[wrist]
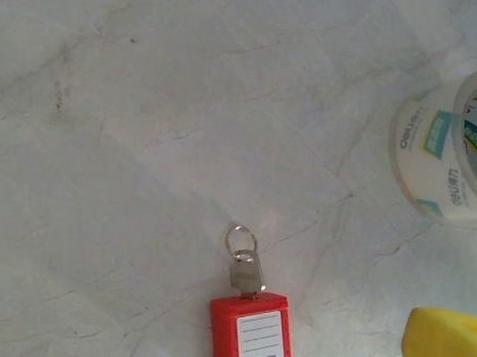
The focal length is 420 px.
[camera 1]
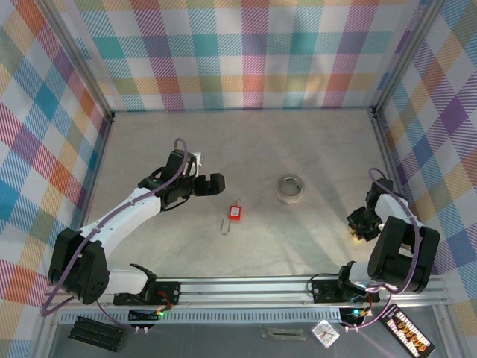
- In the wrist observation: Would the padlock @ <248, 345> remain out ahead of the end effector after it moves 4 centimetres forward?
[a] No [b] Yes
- b
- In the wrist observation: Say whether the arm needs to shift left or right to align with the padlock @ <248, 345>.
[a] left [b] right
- b
